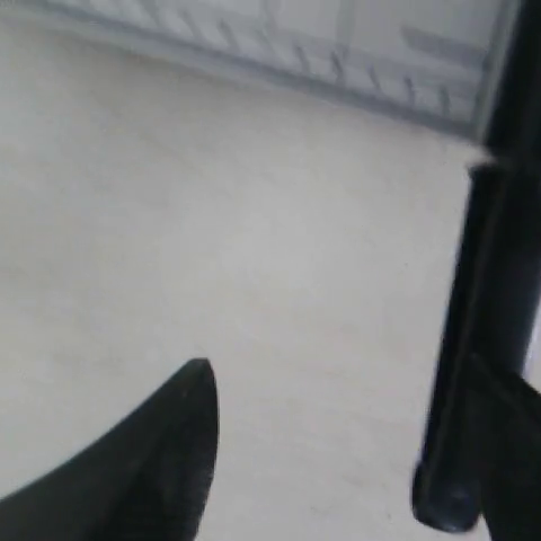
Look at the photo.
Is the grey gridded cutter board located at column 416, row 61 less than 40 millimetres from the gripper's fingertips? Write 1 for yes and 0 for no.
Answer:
0
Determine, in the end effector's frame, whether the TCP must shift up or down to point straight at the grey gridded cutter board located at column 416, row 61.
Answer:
up
